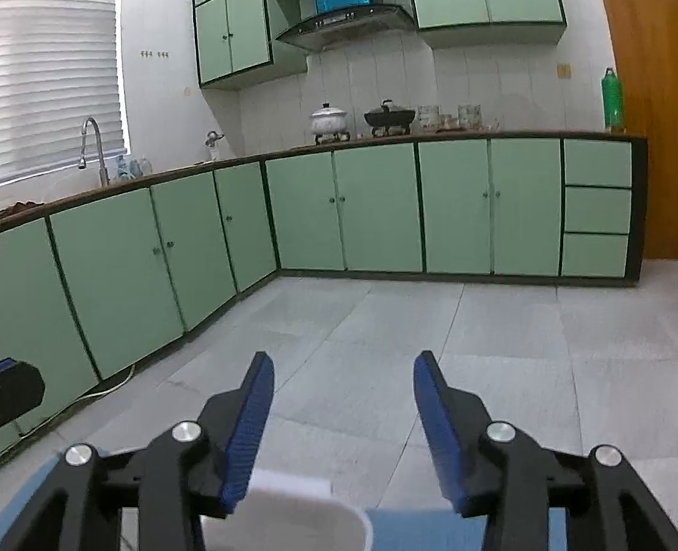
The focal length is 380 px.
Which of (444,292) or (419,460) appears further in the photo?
(444,292)

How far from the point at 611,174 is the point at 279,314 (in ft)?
5.716

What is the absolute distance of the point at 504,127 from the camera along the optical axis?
6.362 feet

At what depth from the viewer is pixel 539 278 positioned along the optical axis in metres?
1.696

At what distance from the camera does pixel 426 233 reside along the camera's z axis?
1878 mm

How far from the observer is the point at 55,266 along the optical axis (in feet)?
3.456

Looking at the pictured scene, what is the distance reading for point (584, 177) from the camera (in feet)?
4.635

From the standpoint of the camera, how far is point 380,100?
219.1 centimetres

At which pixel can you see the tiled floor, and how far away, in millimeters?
(466, 347), 1324 millimeters

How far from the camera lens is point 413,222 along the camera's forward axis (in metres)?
1.884

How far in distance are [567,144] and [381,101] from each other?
47.92 inches

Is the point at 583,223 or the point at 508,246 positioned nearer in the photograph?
the point at 583,223

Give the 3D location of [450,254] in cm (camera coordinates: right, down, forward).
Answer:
(57.1, -10.7, 186.3)

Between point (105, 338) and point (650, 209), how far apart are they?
2923 millimetres

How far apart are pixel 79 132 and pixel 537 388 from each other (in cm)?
233.1

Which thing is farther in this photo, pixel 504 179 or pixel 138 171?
pixel 138 171

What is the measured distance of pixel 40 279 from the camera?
996mm

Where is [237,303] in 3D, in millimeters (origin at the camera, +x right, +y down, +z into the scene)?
(-557, 157, 2012)
